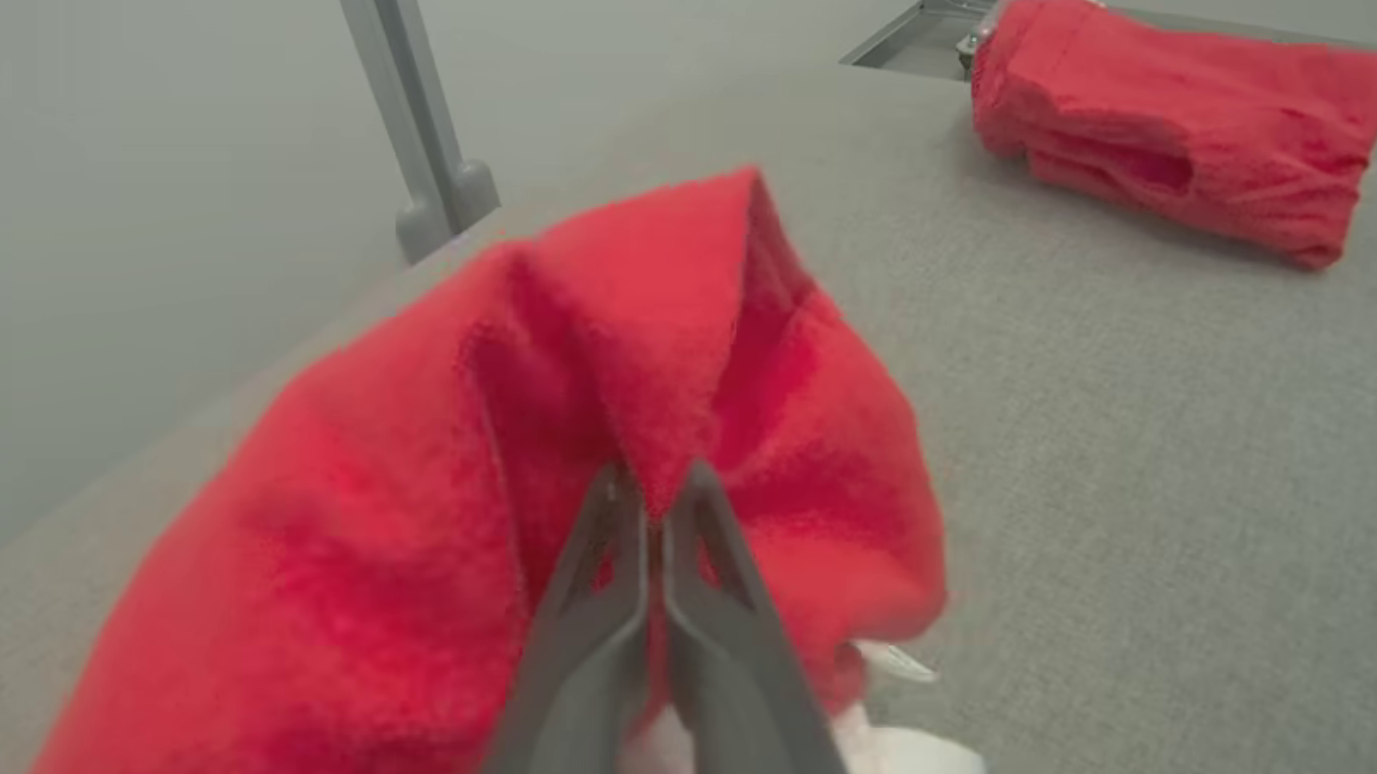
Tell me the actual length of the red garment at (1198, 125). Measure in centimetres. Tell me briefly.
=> It's about 15.2 cm long.
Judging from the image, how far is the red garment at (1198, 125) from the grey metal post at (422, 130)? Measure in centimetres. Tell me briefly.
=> Looks like 57.4 cm.
